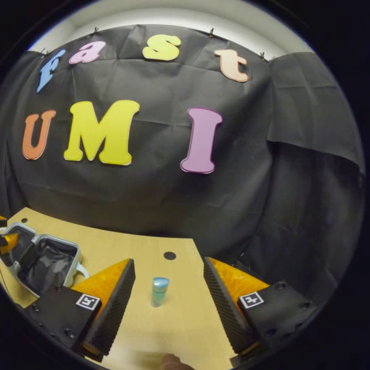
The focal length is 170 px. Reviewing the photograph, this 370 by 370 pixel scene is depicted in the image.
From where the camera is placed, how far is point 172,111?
26.78 inches

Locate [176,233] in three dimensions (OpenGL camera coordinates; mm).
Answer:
(-39, -278, -828)

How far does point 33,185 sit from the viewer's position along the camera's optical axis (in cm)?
64.7

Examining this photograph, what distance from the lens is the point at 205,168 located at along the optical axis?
0.749 metres

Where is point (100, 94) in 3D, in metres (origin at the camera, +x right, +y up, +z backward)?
(-0.380, 0.504, -0.624)

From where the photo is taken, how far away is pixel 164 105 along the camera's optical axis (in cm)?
67.3

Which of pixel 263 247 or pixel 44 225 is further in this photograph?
pixel 263 247

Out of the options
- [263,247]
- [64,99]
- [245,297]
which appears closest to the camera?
[245,297]

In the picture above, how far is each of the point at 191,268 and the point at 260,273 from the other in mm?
593

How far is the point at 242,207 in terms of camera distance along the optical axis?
87.3cm

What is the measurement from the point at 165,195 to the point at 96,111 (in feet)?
1.827

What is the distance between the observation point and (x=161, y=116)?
26.61 inches

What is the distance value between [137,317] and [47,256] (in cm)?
41.8

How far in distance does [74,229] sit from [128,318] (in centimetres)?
58.8

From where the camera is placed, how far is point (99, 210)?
2.409 ft

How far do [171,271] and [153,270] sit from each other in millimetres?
68

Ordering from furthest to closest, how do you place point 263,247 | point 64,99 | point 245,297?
point 263,247, point 64,99, point 245,297

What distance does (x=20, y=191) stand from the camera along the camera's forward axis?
63.4 cm

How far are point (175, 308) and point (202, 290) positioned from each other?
0.136m

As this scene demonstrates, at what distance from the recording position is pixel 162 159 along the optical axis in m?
0.701

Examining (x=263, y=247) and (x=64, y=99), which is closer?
(x=64, y=99)

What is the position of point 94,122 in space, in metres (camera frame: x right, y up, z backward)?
(-0.395, 0.339, -0.644)
